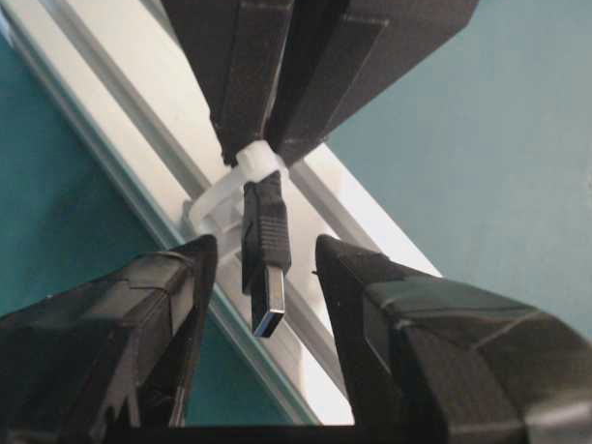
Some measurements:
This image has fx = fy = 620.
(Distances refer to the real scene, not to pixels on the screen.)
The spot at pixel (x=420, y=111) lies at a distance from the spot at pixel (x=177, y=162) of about 11 centimetres.
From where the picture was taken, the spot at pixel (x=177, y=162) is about 19 centimetres away.
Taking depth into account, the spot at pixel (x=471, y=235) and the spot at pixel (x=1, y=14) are 19 centimetres apart.
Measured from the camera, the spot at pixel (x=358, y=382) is 13 centimetres away.
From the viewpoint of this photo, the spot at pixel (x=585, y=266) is 23 centimetres away.
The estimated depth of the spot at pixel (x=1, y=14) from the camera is 22 centimetres.
